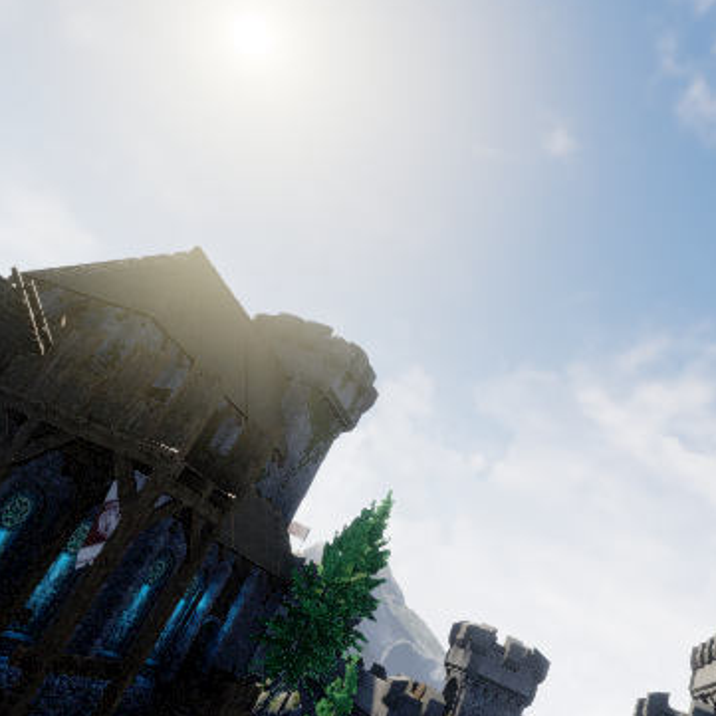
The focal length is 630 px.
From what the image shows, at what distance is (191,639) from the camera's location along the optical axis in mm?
30311

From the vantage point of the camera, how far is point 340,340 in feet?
136

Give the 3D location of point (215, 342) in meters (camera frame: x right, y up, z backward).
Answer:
(-6.67, 0.78, -32.42)

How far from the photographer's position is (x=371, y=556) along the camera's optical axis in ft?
131

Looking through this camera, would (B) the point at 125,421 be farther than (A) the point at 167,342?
No

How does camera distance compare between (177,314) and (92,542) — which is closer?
(92,542)

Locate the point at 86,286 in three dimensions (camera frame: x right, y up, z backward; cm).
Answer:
(-1109, 302, -2870)

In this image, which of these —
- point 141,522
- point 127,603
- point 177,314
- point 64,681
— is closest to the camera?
point 141,522

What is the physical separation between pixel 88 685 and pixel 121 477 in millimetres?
14362

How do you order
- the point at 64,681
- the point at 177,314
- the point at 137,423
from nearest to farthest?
1. the point at 137,423
2. the point at 64,681
3. the point at 177,314

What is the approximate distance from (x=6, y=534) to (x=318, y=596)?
727 inches

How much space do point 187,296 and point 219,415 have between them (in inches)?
505

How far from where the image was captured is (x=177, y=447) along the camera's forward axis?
1504cm

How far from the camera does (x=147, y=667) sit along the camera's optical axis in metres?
28.5

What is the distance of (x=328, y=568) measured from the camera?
3478 cm

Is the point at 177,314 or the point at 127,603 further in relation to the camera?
the point at 177,314

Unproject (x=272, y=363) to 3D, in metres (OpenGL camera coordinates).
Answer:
(-4.97, -0.36, -40.78)

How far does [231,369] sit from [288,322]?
10176 millimetres

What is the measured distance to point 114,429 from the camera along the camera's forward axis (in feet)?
51.4

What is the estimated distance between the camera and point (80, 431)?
15925 mm

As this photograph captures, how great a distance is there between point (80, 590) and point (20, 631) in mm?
10745

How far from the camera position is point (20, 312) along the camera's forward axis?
20.4m

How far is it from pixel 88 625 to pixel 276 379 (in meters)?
18.5
